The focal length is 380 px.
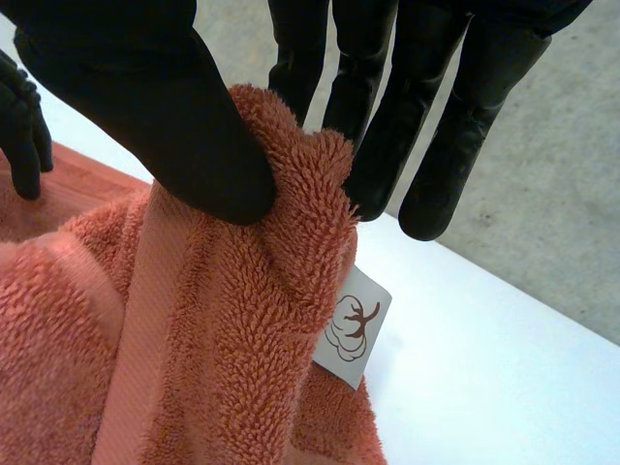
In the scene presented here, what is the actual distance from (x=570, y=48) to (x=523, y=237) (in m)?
0.270

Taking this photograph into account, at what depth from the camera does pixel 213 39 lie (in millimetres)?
789

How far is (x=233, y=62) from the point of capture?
2.547ft

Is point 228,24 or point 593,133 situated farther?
point 228,24

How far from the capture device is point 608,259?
1.771ft

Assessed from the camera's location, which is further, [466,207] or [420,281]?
[466,207]

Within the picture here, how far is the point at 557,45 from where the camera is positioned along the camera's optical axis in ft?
1.706

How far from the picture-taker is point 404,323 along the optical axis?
380 millimetres

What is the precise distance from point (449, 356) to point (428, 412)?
8.2 centimetres

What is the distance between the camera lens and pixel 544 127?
54.5cm

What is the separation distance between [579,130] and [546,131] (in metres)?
0.039

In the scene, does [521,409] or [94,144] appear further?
[94,144]

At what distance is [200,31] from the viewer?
0.803 metres

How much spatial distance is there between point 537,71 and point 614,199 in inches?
8.20

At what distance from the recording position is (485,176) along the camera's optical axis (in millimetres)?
596

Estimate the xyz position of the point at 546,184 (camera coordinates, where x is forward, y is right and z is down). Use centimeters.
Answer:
(55.8, 35.4, -6.6)

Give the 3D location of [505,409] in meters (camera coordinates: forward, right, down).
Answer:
(0.324, 0.170, 0.154)

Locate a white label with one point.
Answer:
[354, 328]
